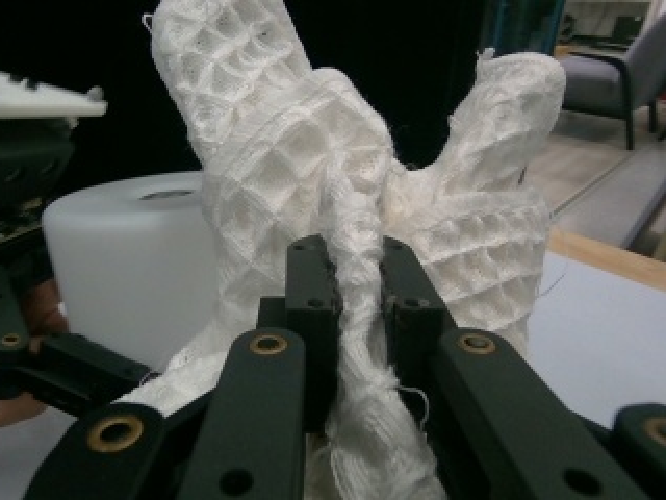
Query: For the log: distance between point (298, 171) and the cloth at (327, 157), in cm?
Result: 1.0cm
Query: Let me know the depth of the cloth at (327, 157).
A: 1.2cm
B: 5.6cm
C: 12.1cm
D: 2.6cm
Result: C
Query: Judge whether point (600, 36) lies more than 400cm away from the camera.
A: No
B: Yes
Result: A
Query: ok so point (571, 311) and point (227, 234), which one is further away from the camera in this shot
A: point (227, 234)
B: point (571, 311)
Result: B
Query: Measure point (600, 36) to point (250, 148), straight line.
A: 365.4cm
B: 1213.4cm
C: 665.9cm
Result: A
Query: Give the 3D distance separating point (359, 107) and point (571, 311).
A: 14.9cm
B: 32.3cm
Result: B
